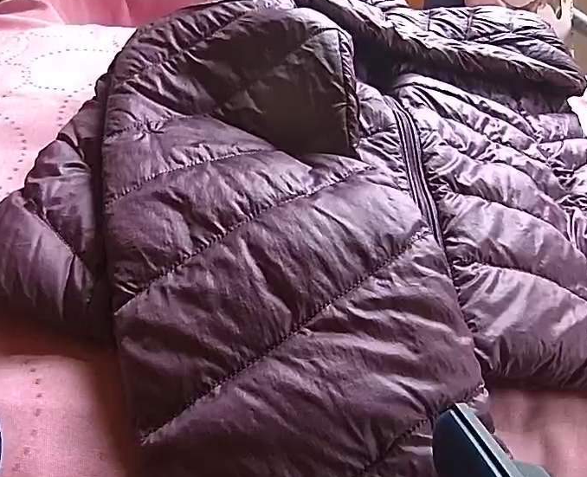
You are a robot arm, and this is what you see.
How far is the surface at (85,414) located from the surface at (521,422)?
0.197 meters
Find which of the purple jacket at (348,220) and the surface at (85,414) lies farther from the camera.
the purple jacket at (348,220)
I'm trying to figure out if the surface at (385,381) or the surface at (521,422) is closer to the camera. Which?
the surface at (385,381)
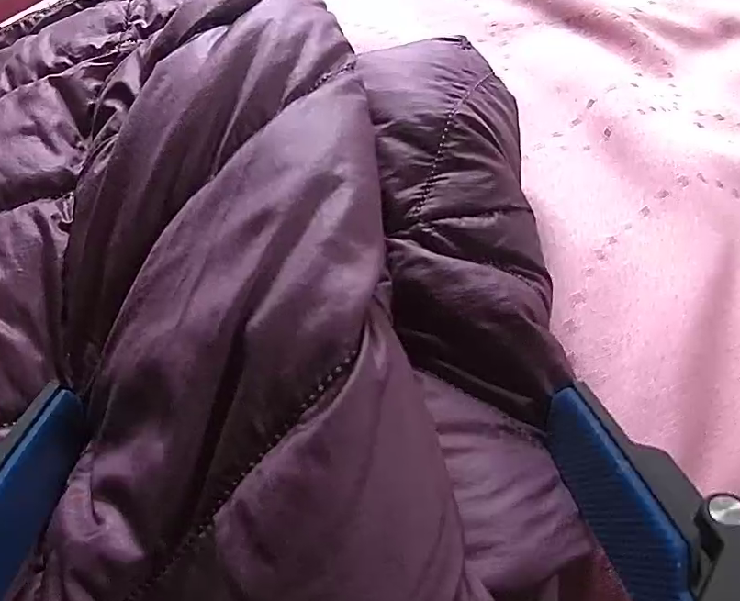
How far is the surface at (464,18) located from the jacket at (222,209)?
0.214 meters
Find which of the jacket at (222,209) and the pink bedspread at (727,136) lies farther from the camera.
the pink bedspread
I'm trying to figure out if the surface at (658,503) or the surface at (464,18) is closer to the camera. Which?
the surface at (658,503)
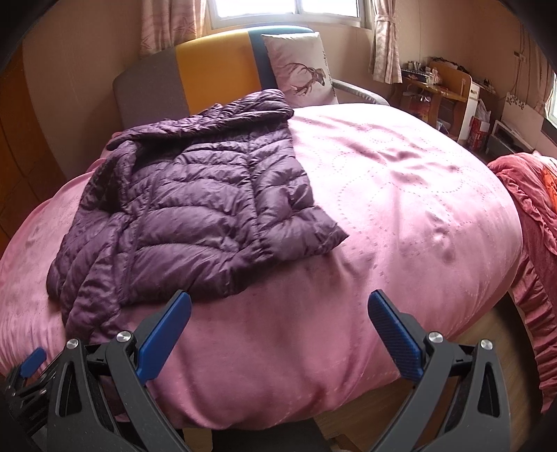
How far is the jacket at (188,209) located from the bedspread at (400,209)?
0.264 meters
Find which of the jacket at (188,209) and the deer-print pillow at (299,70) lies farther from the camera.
the deer-print pillow
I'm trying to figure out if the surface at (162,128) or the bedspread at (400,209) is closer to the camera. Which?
the bedspread at (400,209)
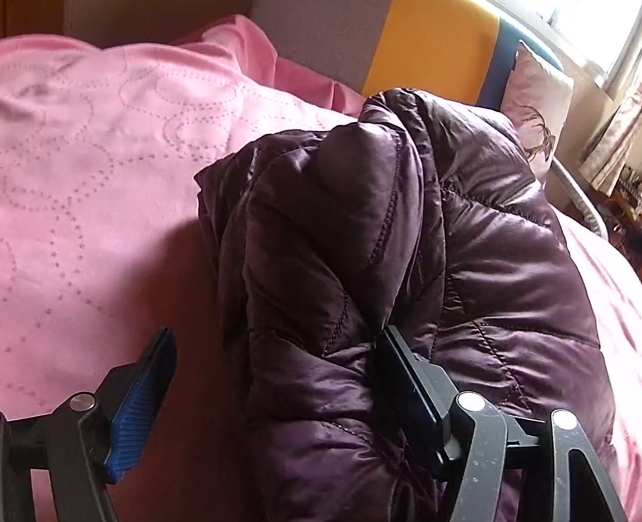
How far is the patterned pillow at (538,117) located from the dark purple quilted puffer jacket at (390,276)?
1.200 meters
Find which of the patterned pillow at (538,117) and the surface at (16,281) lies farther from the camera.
the patterned pillow at (538,117)
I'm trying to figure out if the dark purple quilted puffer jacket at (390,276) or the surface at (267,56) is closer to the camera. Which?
the dark purple quilted puffer jacket at (390,276)
